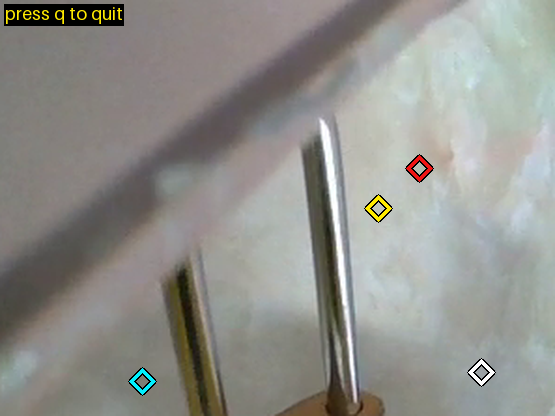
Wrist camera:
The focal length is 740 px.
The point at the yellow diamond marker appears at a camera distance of 19.2 cm.
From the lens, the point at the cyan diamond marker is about 12.8 cm away.
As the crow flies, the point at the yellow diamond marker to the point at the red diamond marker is 2.5 cm.
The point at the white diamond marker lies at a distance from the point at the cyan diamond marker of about 14.0 cm.
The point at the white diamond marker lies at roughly 23.3 cm from the camera.
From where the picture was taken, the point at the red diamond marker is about 21.0 cm away.
